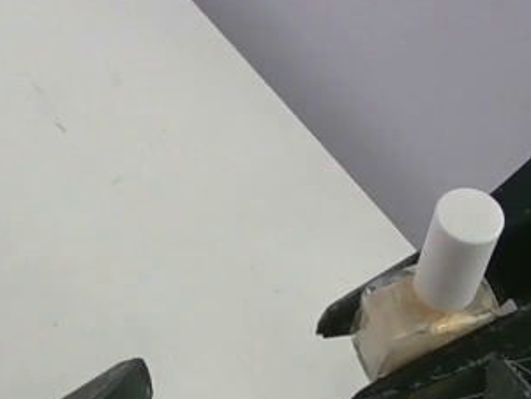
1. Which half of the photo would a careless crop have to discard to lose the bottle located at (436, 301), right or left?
right
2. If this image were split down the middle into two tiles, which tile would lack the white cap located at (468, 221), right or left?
left
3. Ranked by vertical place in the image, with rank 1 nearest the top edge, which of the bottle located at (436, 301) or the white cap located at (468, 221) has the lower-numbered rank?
the white cap
